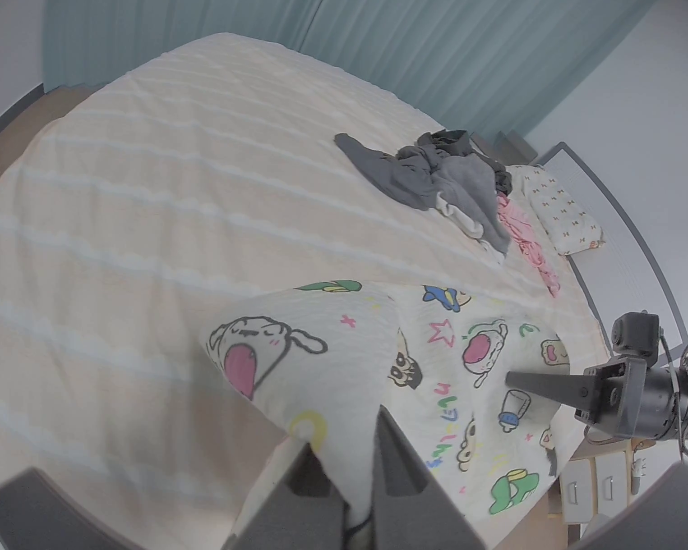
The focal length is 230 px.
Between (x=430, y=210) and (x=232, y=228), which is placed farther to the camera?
(x=430, y=210)

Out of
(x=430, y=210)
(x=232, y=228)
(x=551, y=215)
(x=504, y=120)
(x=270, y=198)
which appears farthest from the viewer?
(x=504, y=120)

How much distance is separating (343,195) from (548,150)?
1864 mm

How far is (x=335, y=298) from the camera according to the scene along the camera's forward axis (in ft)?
0.394

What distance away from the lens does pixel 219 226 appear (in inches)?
8.46

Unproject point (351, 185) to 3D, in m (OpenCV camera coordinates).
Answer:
(0.011, -0.138, 0.348)

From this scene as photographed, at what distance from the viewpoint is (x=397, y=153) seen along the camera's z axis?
0.492 meters

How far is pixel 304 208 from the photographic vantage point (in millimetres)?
278

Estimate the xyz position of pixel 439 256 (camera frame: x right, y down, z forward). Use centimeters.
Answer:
(15.1, -3.0, 35.4)

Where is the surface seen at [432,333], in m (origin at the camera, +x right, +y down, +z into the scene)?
(0.063, 0.041, 0.156)

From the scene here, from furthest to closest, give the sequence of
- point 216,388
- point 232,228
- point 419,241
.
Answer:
point 419,241 → point 232,228 → point 216,388

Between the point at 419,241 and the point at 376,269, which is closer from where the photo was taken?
the point at 376,269

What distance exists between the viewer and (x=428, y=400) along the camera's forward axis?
124 mm

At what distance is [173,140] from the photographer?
0.800 ft

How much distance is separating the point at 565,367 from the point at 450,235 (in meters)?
0.318

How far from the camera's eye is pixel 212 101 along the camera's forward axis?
323 millimetres

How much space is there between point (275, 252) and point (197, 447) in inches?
6.95

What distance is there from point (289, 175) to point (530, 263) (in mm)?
705

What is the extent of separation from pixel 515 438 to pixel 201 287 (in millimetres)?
277

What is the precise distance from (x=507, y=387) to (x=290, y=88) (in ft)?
2.226

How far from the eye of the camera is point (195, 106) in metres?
0.298

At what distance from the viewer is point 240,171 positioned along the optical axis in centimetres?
26.5

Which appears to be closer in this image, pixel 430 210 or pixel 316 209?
pixel 316 209
